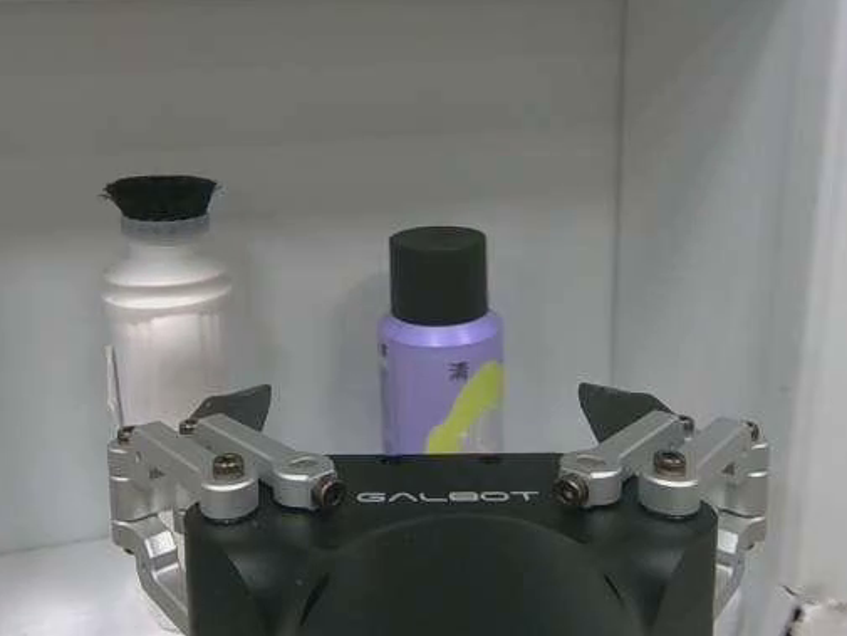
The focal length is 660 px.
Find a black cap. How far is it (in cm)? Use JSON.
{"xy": [435, 260], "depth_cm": 21.3}
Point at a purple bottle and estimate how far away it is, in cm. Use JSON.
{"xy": [440, 341], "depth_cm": 21.5}
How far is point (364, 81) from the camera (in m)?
0.246
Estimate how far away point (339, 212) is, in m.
0.256
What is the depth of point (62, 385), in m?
0.246
